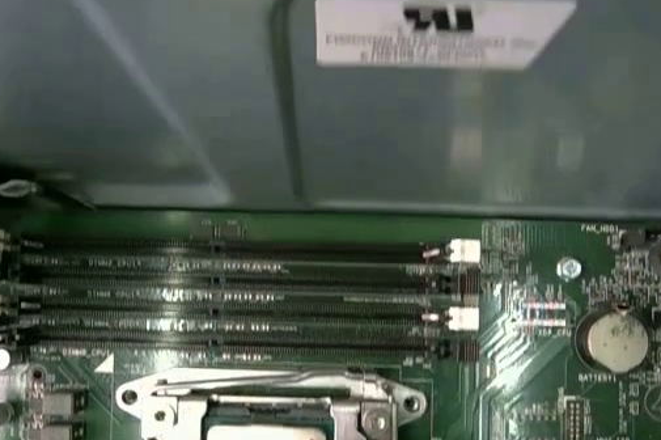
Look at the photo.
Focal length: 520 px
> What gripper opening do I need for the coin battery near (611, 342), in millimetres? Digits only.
23
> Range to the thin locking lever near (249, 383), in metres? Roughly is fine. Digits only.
0.17
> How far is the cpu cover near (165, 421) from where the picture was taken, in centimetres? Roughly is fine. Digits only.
17
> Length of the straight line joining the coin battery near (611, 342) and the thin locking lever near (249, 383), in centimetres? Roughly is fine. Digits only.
12
